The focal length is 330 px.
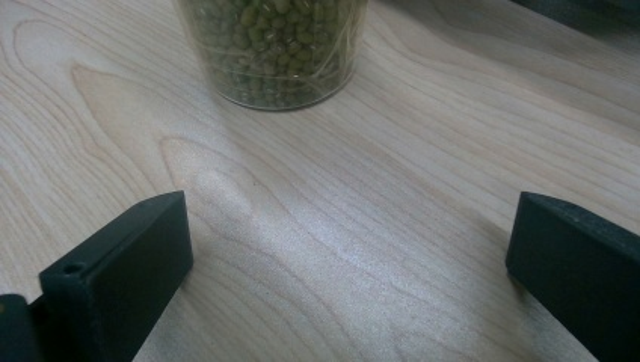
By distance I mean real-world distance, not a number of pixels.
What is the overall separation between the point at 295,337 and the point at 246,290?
21 mm

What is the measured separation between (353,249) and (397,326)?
0.027 m

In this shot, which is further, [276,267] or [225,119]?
[225,119]

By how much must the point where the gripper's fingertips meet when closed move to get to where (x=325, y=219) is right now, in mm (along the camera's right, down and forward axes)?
(-7, 5, 2)

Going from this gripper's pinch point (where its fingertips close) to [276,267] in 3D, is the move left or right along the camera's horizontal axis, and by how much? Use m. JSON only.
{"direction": "left", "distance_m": 0.023}

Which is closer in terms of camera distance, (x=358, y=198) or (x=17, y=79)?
(x=358, y=198)

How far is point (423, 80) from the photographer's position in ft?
0.471

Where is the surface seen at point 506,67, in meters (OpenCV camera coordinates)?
(0.085, -0.052, 0.147)

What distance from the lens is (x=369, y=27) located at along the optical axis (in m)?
0.160

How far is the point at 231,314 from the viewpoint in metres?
0.101

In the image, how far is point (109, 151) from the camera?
128mm

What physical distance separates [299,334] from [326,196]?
0.151 feet

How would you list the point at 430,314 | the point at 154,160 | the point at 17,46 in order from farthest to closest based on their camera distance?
the point at 17,46, the point at 154,160, the point at 430,314

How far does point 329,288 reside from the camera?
0.341 feet

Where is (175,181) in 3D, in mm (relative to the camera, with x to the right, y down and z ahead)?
(-53, 0, 122)

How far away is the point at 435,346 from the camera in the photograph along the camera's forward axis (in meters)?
0.096

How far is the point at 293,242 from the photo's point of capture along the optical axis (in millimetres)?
111

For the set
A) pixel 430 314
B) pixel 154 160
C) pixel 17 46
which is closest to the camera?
pixel 430 314

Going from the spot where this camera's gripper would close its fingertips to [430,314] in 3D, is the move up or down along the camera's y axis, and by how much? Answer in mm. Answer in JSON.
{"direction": "down", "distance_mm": 32}

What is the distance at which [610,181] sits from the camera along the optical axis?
0.393ft

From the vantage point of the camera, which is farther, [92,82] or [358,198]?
[92,82]

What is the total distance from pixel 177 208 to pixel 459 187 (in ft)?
0.311

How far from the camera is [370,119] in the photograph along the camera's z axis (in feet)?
0.440

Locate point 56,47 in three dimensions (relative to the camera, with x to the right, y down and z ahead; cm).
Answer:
(-12.5, -6.5, 15.5)

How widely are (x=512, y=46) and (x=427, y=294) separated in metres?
0.126

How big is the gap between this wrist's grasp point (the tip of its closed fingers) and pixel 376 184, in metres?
0.017

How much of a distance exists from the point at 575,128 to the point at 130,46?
0.200 m
